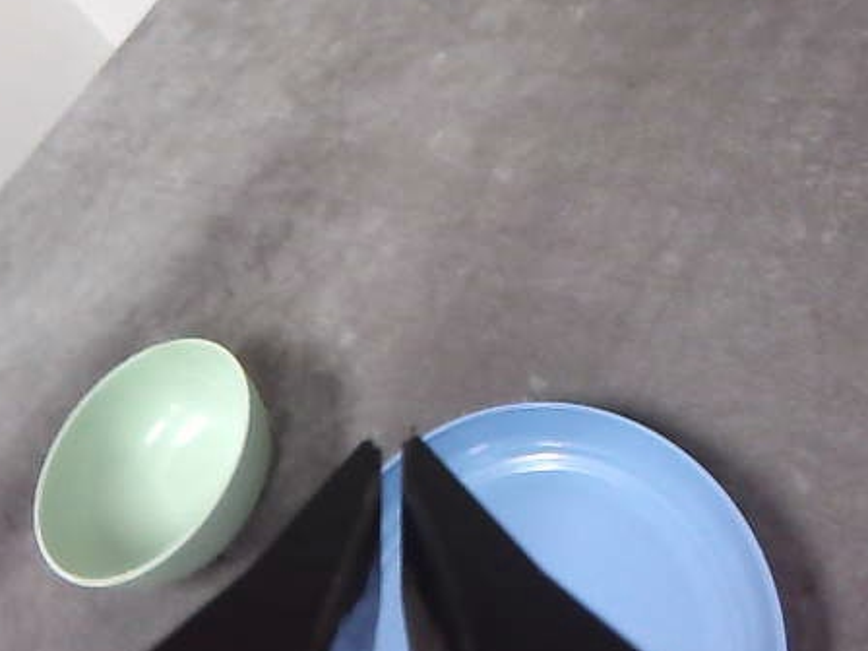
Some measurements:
- Is the blue plate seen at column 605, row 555 still farther away than 100 mm along the line the tool tip is pointing? Return JSON.
- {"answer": true}
- Distance between end-effector fingertips and the green bowl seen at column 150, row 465 (mm)? Return JSON.
- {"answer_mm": 420}
- What's the image-vertical offset of the blue plate from the gripper's line in the wrist camera (mm)? Return JSON. Count up as positive.
- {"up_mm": -175}
- left/right distance from the fingertips to the blue plate
(in mm) Return JSON. Use signs: + is right.
- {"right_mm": 90}
